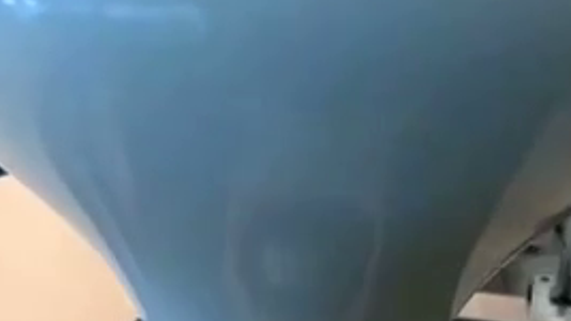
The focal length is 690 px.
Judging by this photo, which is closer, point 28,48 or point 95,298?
point 28,48

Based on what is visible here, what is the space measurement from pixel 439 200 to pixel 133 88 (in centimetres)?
2.9

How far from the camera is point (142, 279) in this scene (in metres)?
0.075

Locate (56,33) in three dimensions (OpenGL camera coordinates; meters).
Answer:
(-0.019, 0.010, -0.057)

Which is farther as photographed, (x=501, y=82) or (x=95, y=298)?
(x=95, y=298)

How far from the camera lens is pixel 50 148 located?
0.211ft

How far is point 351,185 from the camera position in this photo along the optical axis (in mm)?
62

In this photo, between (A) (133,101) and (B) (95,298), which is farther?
(B) (95,298)

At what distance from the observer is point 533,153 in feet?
0.209

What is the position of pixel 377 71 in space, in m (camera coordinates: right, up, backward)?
(0.007, 0.007, -0.057)

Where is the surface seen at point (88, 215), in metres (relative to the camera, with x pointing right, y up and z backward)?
(-0.020, -0.006, -0.070)

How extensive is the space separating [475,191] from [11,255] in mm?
1013

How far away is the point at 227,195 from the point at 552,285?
693 millimetres

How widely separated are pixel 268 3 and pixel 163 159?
1.7cm

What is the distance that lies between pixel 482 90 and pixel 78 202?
40 mm

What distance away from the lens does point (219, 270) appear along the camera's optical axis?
69 mm

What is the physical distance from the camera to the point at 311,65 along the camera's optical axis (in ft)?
0.184

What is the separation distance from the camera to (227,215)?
0.064 m

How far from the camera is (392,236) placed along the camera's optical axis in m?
0.066

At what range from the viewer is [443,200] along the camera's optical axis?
0.064 metres
